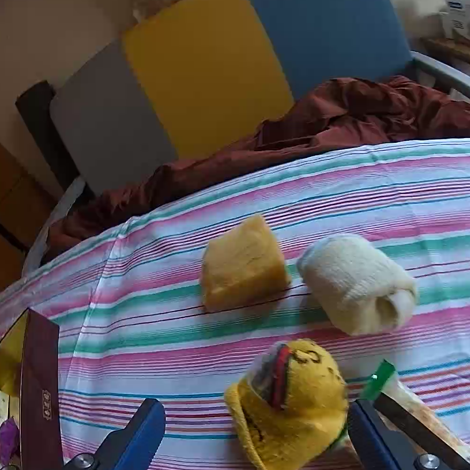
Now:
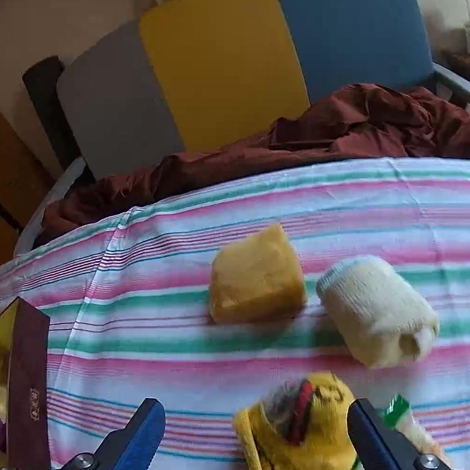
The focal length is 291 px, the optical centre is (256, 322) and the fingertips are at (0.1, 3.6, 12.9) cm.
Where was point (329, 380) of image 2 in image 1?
[307, 344]
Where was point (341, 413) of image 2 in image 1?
[320, 374]
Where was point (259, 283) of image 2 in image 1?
[243, 268]
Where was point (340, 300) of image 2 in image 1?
[318, 275]
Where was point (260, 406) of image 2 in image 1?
[246, 377]
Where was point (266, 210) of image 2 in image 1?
[252, 206]
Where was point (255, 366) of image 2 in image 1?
[247, 346]
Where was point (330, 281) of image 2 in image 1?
[308, 259]
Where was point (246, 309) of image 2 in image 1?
[233, 293]
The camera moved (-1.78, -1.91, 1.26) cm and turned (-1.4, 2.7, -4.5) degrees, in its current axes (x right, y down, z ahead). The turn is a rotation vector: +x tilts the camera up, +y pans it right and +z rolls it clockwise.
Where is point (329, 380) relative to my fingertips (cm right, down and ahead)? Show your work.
Same point in image 1: (307, 344)
Lens distortion: small
Without the rotation = (307, 344) rotated by (1.4, -2.7, 4.5) degrees = (291, 340)
Parallax in y = 340 - 380 = -40 px
Pixels from centre = 340 - 322 = 18 px
Depth = (focal length * move down - pixels from centre * move ahead) / parallax = (291 * (-1.91) - 18 * 1.26) / (-40) = (-555.81 - 22.68) / (-40) = -578.49 / (-40) = 14.5 cm
Right of the camera ~ 3.8 cm
Down from the camera ~ 3.0 cm
From the fingertips = (right, down, depth) - fingertips = (3.8, 3.0, 14.5) - (0.1, 3.6, 12.9) = (3.7, -0.6, 1.6) cm
Would closing now pinch that exact spot? no
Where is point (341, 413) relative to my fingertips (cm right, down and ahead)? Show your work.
Same point in image 1: (320, 374)
Lens distortion: too large to triangulate
Depth ~ 12.9 cm
Right of the camera ~ 4.0 cm
Down from the camera ~ 4.3 cm
From the fingertips = (right, down, depth) - fingertips = (4.0, 4.3, 12.9) - (0.1, 3.6, 12.9) = (3.9, 0.7, 0.0) cm
Would closing now pinch that exact spot? maybe
